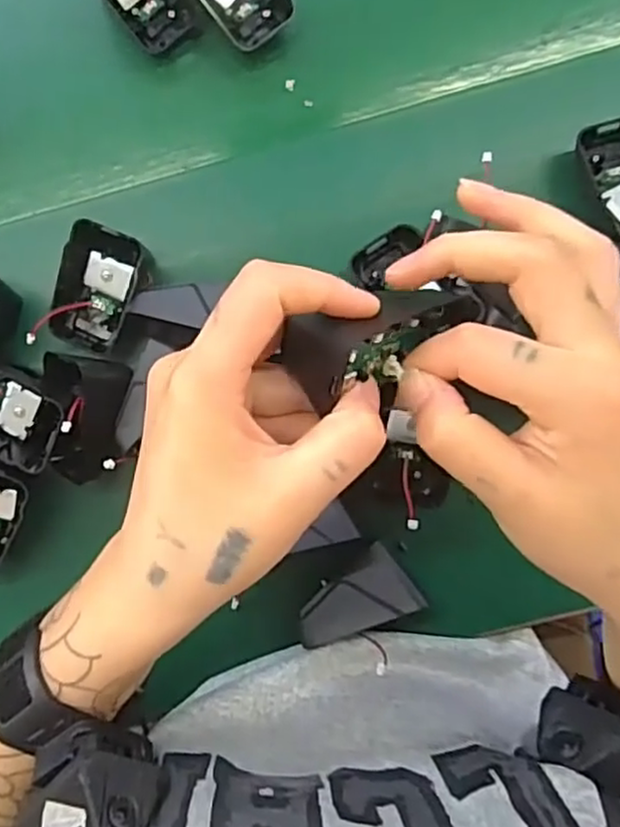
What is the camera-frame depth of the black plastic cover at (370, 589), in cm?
35.4
